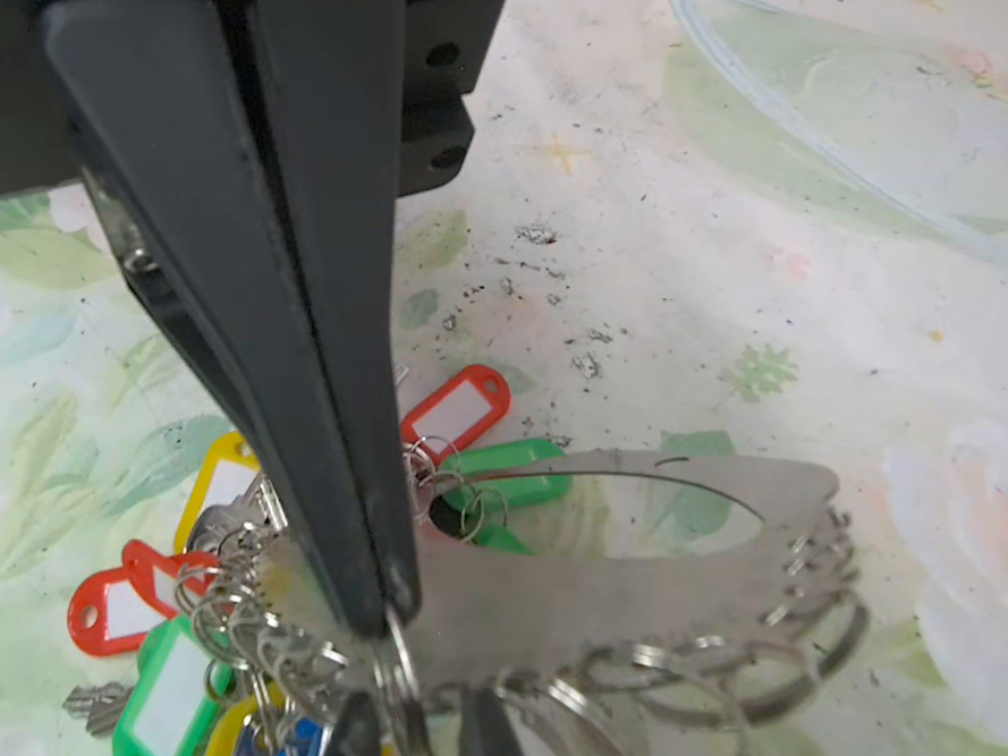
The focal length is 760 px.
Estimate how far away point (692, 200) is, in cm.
36.6
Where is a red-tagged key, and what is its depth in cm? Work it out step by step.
Position in the image: (473, 400)
Edges: (422, 441), (502, 378)
Apparent span = sqrt((502 - 422)**2 + (441 - 378)**2) = 102 px
Real span ~ 3.8 cm
Depth = focal length * real span / apparent span = 760 * 3.8 / 102 = 28.3 cm
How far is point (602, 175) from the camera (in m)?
0.37
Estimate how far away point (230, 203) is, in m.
0.09
